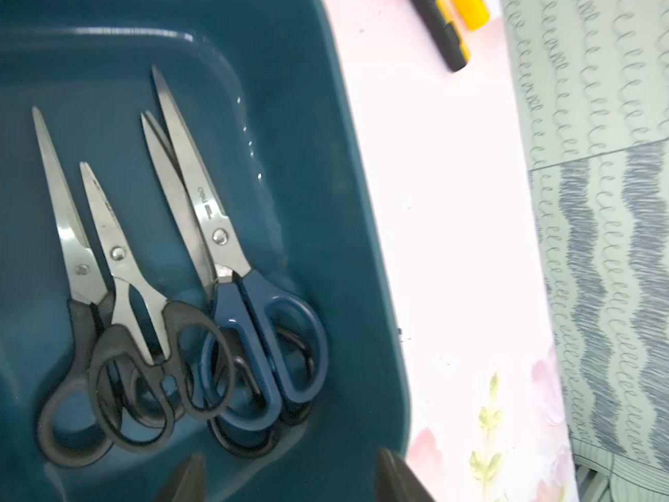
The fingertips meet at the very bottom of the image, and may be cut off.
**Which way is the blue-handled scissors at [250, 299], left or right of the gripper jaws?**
My answer: left.

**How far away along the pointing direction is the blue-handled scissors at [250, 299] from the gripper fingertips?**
7.8 cm forward.

